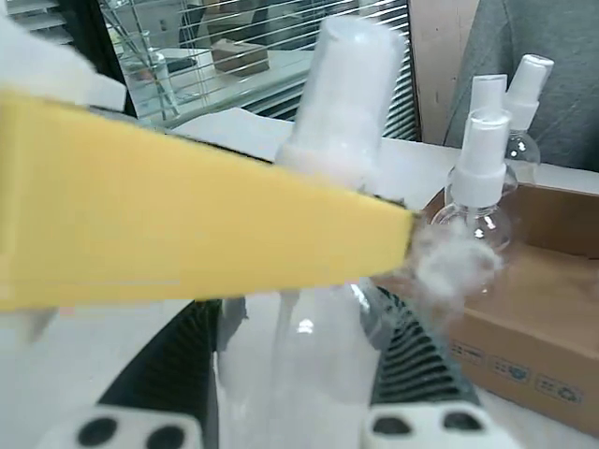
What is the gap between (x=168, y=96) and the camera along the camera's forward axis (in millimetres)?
821

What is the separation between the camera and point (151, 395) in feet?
0.27

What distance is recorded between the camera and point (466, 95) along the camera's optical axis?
1.626ft

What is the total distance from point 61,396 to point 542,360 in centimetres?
29.6

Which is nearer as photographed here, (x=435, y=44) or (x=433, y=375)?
(x=433, y=375)

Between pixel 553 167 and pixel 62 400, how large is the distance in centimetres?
48.3

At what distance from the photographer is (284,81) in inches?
40.94

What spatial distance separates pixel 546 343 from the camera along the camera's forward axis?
0.20m

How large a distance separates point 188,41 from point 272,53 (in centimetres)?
23.1

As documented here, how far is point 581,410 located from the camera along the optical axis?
20.2 centimetres

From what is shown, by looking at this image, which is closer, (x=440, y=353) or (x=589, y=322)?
(x=440, y=353)

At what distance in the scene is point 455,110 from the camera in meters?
0.51

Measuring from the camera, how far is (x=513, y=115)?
0.879 ft

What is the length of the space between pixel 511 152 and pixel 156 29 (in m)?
0.70

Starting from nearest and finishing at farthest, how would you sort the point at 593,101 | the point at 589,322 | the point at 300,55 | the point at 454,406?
1. the point at 454,406
2. the point at 589,322
3. the point at 593,101
4. the point at 300,55

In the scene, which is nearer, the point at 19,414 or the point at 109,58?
the point at 19,414

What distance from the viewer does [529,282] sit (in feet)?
0.99

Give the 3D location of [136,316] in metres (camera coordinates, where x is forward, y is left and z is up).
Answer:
(0.352, 0.131, -0.080)

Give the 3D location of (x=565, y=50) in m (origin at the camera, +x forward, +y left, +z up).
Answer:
(0.415, -0.265, 0.167)

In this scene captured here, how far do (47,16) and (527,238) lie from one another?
2.196 feet

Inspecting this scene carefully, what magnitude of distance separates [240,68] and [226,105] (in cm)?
9.0

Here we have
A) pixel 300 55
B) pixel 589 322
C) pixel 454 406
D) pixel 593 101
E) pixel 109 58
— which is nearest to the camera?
pixel 454 406

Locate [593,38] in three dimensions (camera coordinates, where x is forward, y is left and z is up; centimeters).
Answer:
(39.4, -28.0, 17.0)
